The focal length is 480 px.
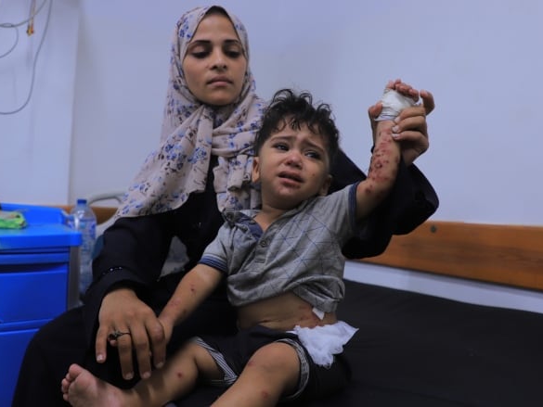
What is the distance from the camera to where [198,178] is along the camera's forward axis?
1134 mm

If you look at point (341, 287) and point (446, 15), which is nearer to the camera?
point (341, 287)

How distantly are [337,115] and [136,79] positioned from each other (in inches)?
36.8

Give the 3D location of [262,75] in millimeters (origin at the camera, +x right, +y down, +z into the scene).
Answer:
(-51, -691, 2605)

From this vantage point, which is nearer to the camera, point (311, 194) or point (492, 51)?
point (311, 194)

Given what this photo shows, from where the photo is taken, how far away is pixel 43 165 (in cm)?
193

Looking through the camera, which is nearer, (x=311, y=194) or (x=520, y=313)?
(x=311, y=194)

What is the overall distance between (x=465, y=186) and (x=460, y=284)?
0.33 metres

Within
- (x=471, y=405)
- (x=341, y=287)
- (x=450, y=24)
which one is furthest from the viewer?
(x=450, y=24)

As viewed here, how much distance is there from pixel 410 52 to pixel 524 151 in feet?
2.05

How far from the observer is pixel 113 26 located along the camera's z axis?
214 centimetres

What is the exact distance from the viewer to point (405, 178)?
832 millimetres

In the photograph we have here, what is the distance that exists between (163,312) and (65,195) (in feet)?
4.37

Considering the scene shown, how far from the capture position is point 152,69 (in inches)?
88.2

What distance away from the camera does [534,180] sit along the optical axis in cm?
146

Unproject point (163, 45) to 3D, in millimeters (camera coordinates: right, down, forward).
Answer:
(-507, -742, 2263)

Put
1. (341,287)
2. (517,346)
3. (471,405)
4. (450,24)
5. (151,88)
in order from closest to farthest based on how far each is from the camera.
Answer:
(471,405), (341,287), (517,346), (450,24), (151,88)

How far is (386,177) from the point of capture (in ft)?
2.77

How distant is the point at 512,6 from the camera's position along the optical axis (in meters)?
1.53

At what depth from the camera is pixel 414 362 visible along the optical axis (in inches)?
39.1

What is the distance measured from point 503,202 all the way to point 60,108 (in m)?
1.69

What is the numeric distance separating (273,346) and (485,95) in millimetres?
1219

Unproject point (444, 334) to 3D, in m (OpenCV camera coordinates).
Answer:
(0.43, 0.33, 1.22)
